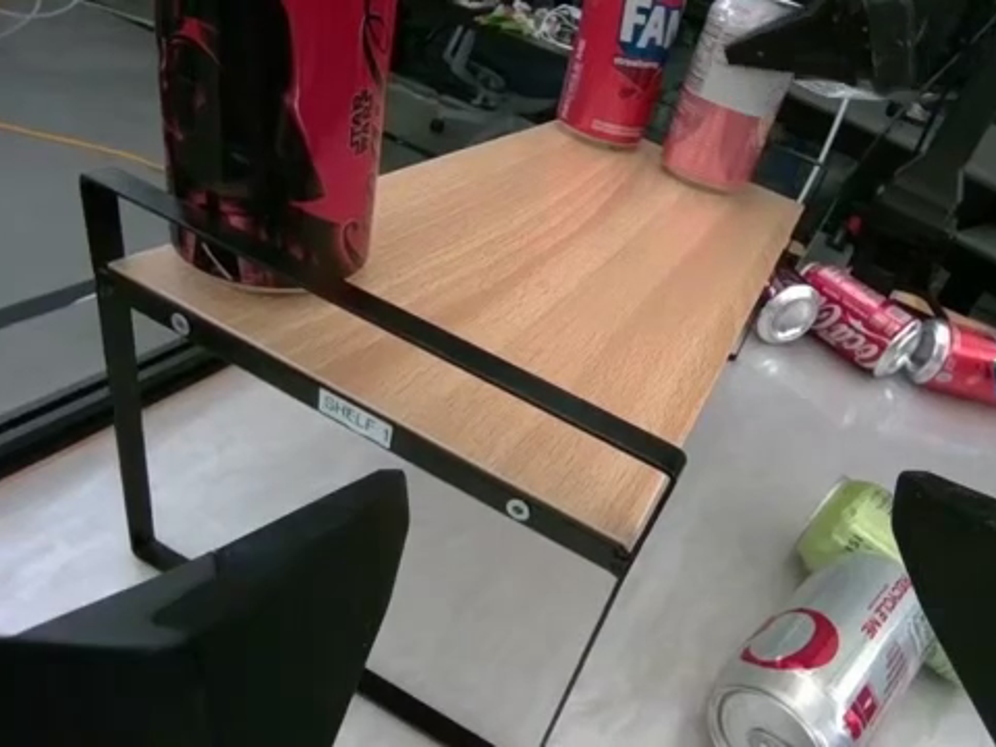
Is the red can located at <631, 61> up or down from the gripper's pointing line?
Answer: up
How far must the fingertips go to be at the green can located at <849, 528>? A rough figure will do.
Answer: 30 cm
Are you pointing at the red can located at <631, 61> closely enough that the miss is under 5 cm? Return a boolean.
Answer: false
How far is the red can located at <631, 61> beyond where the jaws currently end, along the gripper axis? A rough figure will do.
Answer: 40 cm
